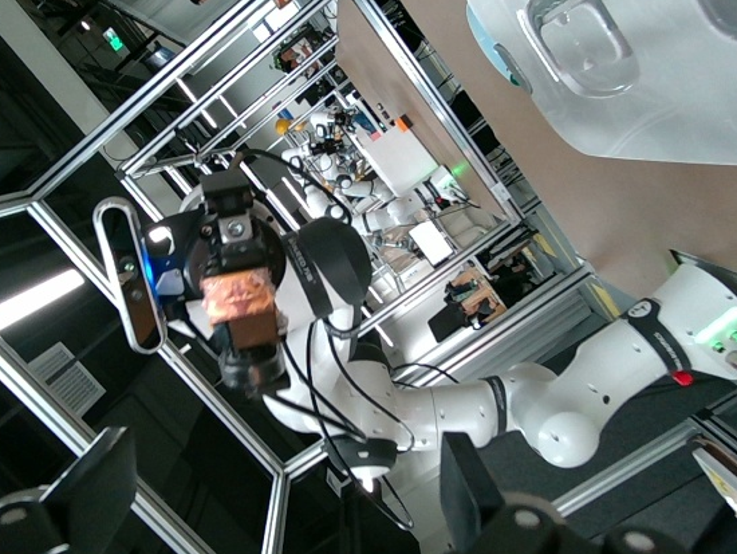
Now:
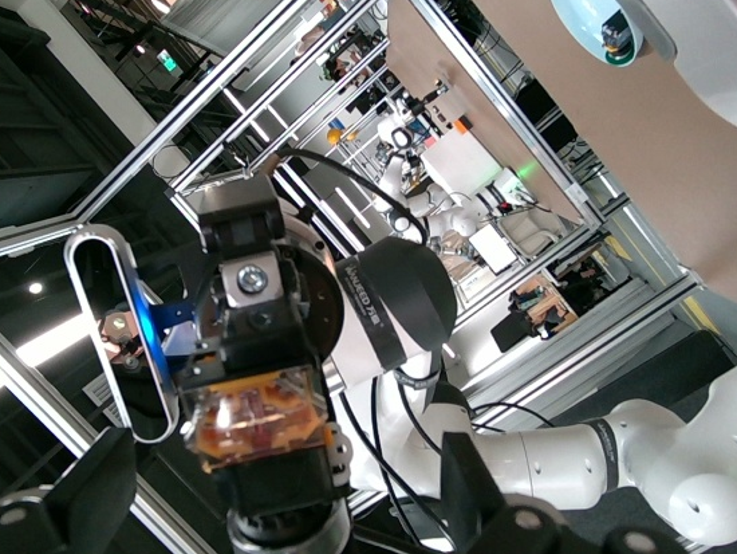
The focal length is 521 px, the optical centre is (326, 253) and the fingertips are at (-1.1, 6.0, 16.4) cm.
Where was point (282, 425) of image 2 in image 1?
[253, 301]
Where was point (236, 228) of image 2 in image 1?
[225, 200]
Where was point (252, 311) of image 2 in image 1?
[235, 245]
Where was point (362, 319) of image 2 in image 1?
[300, 278]
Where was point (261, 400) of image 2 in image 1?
[242, 287]
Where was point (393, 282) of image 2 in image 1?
[324, 250]
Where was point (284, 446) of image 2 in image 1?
[253, 311]
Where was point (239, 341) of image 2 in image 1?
[229, 256]
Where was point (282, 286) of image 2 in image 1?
[252, 233]
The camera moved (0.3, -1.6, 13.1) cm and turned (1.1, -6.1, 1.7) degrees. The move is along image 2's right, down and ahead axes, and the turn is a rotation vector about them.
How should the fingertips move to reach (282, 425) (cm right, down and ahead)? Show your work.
Match in image 1: (253, 301)
Lens distortion: small
Without the rotation = (253, 301) rotated by (-1.1, 6.1, -1.7) degrees = (310, 312)
Parallax in y = 312 - 425 = -113 px
Pixels from centre = 312 - 253 = 59 px
Depth = (focal length * move down - pixels from centre * move ahead) / parallax = (521 * (-1.6) - 59 * 13.1) / (-113) = (-833.6 - 772.9) / (-113) = -1606.5 / (-113) = 14.2 cm
Right of the camera = (x - centre x) * depth / focal length = (282 - 326) * 14.2 / 521 = -1.2 cm
Down from the camera = (y - centre y) * depth / focal length = (425 - 253) * 14.2 / 521 = 4.7 cm
Offset = (right, down, depth) - fingertips = (-1.2, 4.7, 14.2) - (-1.1, 6.0, 16.4) = (-0.1, -1.3, -2.2) cm
If I closed now, would that point be between the fingertips? maybe
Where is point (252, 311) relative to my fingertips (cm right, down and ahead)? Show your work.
Match in image 1: (235, 245)
Lens distortion: small
Without the rotation = (235, 245) rotated by (-1.1, 6.1, -1.7) degrees = (291, 257)
Parallax in y = 257 - 311 = -54 px
Pixels from centre = 257 - 253 = 4 px
Depth = (focal length * move down - pixels from centre * move ahead) / parallax = (521 * (-1.6) - 4 * 13.1) / (-54) = (-833.6 - 52.4) / (-54) = -886 / (-54) = 16.4 cm
Right of the camera = (x - centre x) * depth / focal length = (252 - 326) * 16.4 / 521 = -2.3 cm
Down from the camera = (y - centre y) * depth / focal length = (311 - 253) * 16.4 / 521 = 1.8 cm
Offset = (right, down, depth) - fingertips = (-2.3, 1.8, 16.4) - (-1.1, 6.0, 16.4) = (-1.2, -4.2, 0.0) cm
If I closed now, would that point be between the fingertips? no
